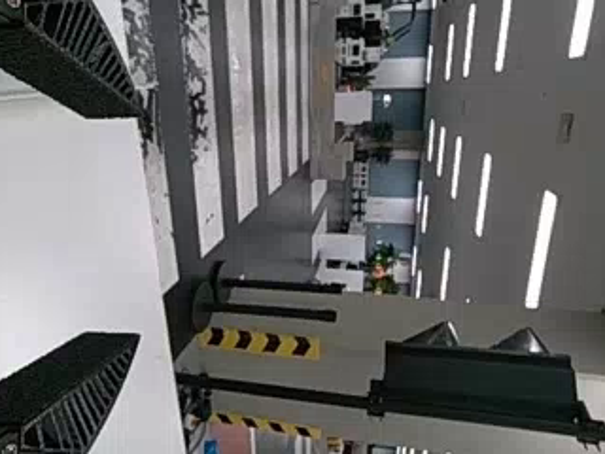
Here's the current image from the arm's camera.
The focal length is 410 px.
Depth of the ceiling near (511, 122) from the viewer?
Looks like 202.9 inches.
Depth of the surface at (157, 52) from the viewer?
Looks like 79.7 inches.
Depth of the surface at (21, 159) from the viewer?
Looks like 16.1 inches.
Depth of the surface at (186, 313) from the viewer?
Looks like 97.8 inches.
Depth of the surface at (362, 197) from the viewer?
Looks like 562.3 inches.
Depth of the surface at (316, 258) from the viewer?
Looks like 306.1 inches.
